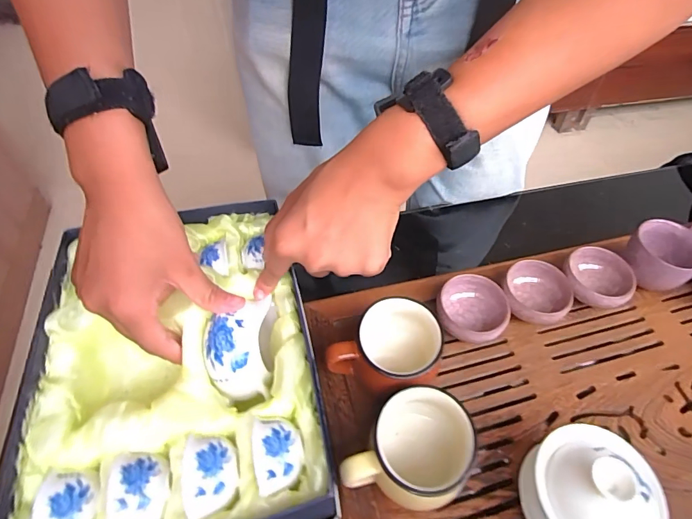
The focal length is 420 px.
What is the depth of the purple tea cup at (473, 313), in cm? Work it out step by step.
Opposite edges: (436, 307), (510, 308)
Real size ~ 6.9 cm
Apparent size = sqrt((510 - 436)**2 + (308 - 307)**2) = 74 px
Distance from the camera = focal length * real size / apparent size = 420 * 6.9 / 74 = 39.2 cm
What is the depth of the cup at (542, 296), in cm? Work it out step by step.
Opposite edges: (505, 292), (573, 292)
Real size ~ 6.7 cm
Apparent size = 573 - 505 = 68 px
Distance from the camera = focal length * real size / apparent size = 420 * 6.7 / 68 = 41.4 cm
